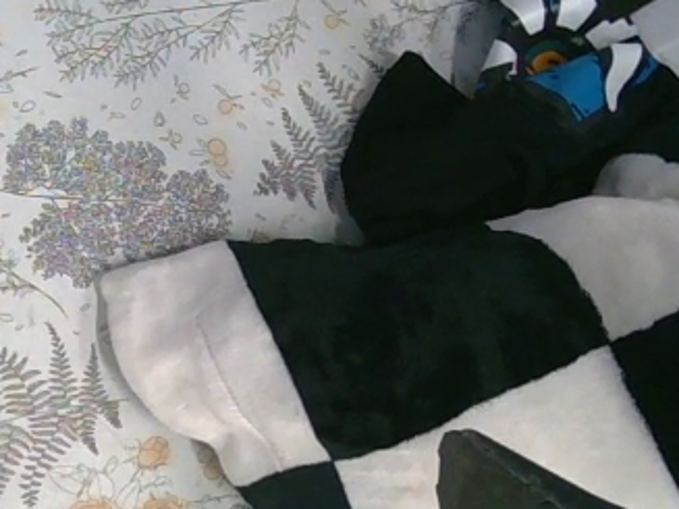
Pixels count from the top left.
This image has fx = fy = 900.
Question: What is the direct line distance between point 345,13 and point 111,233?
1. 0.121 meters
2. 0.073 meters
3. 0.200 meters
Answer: 3.

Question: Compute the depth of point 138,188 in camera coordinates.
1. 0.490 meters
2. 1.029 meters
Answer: 1.

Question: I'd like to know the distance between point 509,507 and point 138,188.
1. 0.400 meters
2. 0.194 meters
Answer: 1.

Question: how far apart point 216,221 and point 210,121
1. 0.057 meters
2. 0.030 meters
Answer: 1.

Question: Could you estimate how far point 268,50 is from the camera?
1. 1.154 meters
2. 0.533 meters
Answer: 2.

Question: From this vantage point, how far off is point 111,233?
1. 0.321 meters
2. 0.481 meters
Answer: 2.

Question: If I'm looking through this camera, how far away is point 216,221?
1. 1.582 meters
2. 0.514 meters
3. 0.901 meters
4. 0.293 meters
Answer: 2.

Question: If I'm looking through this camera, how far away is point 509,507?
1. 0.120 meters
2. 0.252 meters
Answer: 1.

